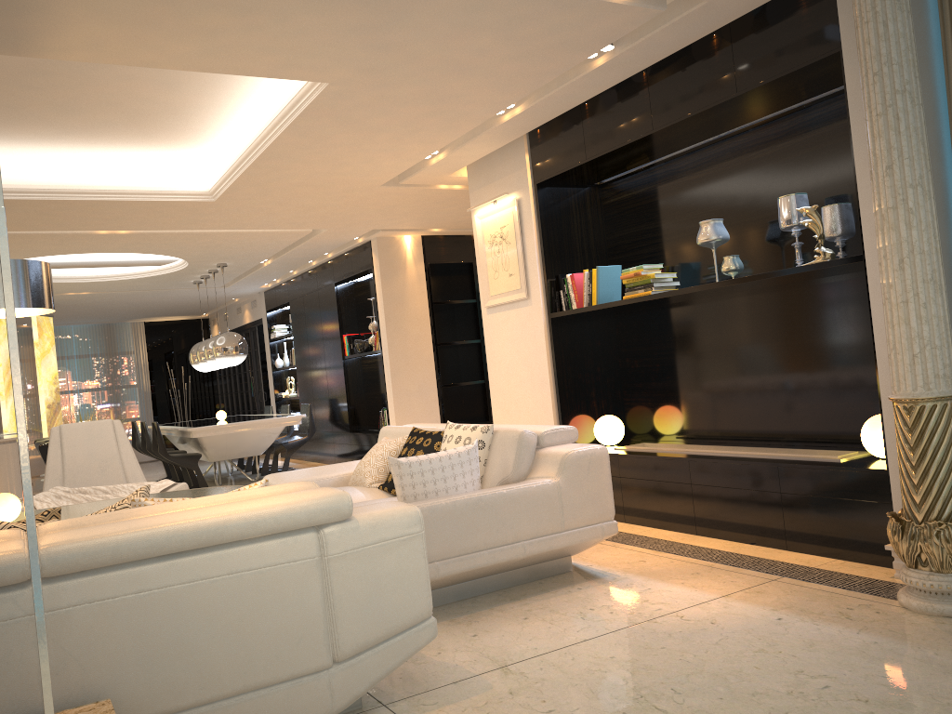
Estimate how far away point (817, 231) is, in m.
3.943
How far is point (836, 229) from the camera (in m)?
4.087
